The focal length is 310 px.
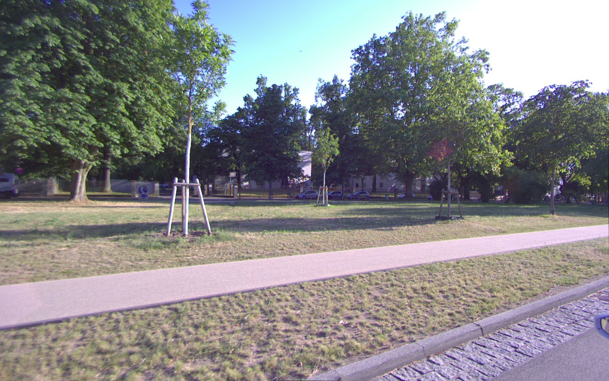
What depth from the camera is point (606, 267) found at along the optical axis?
6408 millimetres

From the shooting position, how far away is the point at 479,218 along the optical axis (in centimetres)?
1318

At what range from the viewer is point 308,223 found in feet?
37.5

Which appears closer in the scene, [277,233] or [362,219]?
[277,233]

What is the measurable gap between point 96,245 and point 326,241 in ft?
16.0

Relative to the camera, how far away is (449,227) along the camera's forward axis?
35.0 ft

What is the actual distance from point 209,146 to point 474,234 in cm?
4995

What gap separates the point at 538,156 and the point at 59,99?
1031 inches

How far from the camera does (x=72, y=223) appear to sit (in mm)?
9603

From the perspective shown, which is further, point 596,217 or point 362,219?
point 596,217

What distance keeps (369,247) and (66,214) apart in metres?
11.9

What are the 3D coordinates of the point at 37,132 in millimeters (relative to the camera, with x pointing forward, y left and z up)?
(13508, 11632, 2513)

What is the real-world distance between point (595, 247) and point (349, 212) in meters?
9.75

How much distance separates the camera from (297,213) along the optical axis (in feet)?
48.2

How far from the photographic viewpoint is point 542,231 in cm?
1105

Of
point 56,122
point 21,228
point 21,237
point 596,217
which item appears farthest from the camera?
point 596,217

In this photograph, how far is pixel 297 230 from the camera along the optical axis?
29.1ft

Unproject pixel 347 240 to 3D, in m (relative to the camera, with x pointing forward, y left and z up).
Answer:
(7.94, -1.03, -1.16)

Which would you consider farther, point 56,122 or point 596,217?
point 596,217

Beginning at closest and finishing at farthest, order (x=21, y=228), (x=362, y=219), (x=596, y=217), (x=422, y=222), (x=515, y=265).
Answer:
(x=515, y=265) → (x=21, y=228) → (x=422, y=222) → (x=362, y=219) → (x=596, y=217)

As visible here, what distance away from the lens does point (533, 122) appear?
54.4 feet

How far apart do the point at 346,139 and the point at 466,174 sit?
61.6ft

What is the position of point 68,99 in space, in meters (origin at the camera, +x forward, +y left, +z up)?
(15.08, 11.52, 4.32)
